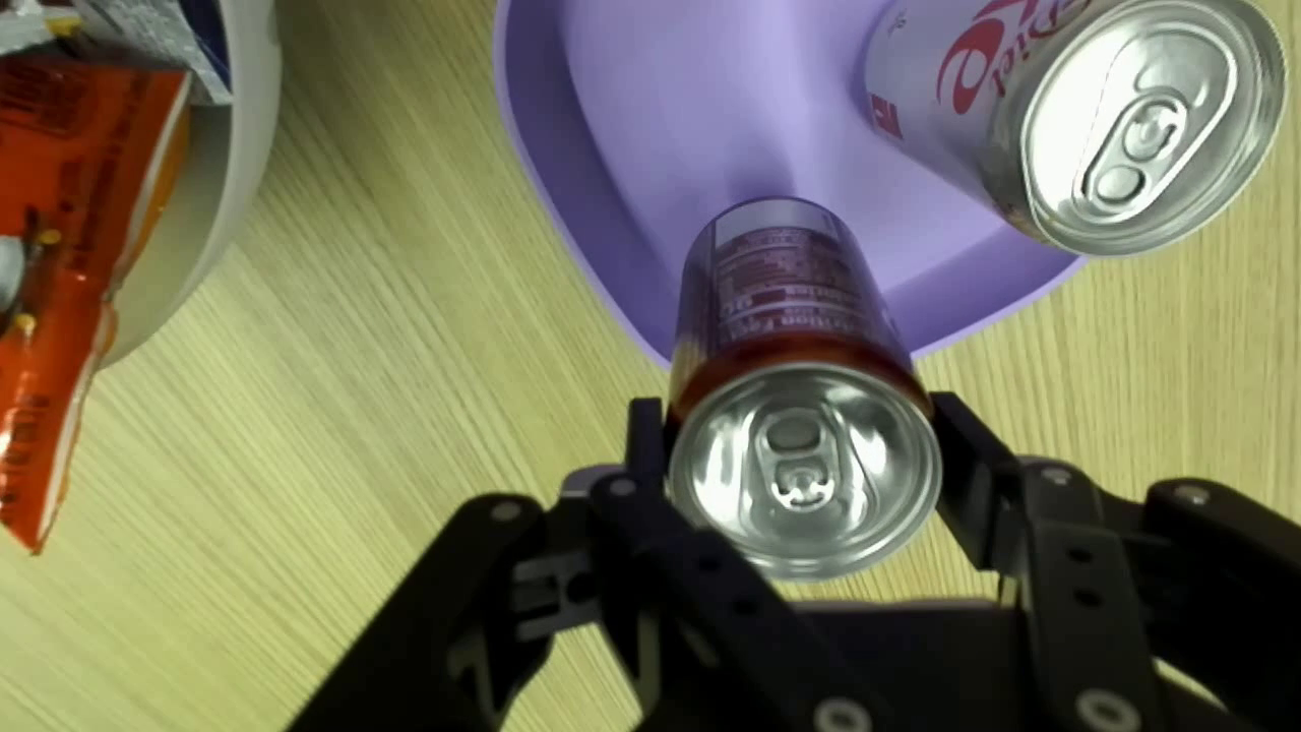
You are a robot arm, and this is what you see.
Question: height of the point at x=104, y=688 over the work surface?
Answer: approx. 0 mm

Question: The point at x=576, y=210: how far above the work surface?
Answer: approx. 22 mm

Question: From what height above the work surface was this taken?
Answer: approx. 260 mm

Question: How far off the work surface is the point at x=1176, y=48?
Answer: approx. 108 mm

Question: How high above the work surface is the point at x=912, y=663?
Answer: approx. 204 mm

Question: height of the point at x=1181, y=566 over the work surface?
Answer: approx. 179 mm

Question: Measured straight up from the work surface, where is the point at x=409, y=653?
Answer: approx. 201 mm

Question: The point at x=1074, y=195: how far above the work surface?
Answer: approx. 109 mm

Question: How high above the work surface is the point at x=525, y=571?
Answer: approx. 179 mm

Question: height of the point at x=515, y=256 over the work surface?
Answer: approx. 0 mm

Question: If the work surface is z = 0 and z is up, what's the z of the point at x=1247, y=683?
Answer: approx. 191 mm

